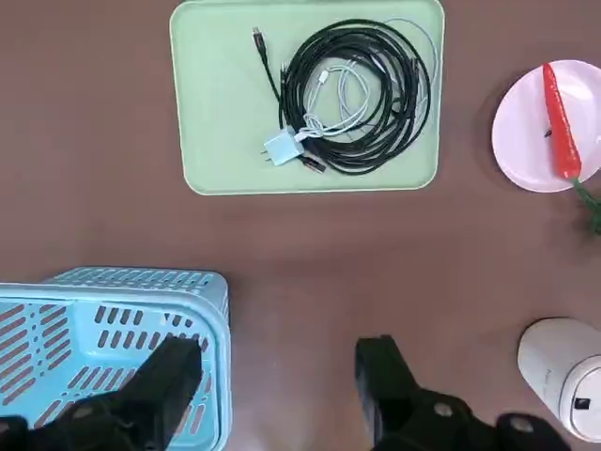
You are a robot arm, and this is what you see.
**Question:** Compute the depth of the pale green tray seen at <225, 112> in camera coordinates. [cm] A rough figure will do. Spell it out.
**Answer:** fifty-three centimetres

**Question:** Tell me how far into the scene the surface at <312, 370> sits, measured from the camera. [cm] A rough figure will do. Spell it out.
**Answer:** sixty-three centimetres

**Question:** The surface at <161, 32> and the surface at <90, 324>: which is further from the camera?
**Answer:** the surface at <90, 324>

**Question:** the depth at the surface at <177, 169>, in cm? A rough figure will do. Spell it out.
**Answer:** fifty-five centimetres

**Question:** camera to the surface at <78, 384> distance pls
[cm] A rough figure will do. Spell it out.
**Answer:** fifty-six centimetres

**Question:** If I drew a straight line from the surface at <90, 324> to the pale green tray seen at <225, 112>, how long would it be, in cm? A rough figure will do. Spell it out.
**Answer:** forty-two centimetres

